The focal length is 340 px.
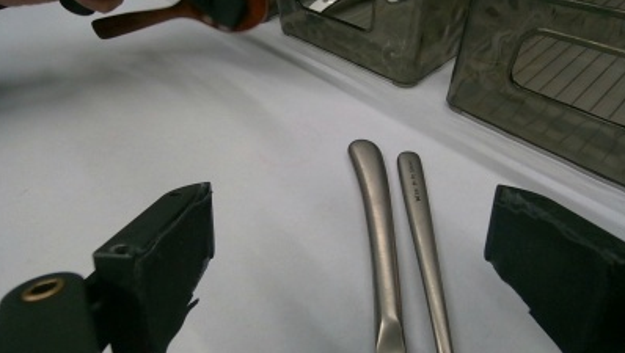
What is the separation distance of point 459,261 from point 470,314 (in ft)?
0.076

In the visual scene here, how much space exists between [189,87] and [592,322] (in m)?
0.275

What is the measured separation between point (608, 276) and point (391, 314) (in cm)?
8.6

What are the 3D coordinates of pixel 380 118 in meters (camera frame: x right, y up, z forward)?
(0.044, 0.038, 0.220)

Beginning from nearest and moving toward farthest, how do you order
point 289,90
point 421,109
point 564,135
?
1. point 564,135
2. point 421,109
3. point 289,90

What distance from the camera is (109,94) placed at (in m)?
0.275

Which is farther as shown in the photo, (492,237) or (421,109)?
(421,109)

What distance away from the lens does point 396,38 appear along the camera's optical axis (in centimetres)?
21.9

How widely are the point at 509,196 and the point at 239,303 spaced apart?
11.3cm

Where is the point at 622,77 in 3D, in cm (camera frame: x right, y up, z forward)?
(20.5, 6.5, 22.2)

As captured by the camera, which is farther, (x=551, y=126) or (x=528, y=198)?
(x=551, y=126)

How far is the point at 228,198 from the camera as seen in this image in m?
0.188

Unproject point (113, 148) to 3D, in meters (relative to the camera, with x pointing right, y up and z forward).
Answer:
(-0.133, 0.019, 0.228)

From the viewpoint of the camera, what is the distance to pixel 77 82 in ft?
0.968

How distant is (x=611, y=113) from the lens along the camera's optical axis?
20.1cm

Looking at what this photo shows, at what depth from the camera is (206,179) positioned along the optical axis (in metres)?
0.200

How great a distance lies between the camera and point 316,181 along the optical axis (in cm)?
19.0

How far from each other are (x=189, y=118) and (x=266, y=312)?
0.508ft

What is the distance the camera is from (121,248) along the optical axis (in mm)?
62

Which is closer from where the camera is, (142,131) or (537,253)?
(537,253)

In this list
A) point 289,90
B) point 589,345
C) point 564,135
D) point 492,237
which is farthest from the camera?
point 289,90

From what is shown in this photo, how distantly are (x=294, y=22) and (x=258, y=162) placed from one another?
0.506ft

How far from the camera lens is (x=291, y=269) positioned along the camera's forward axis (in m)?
0.156
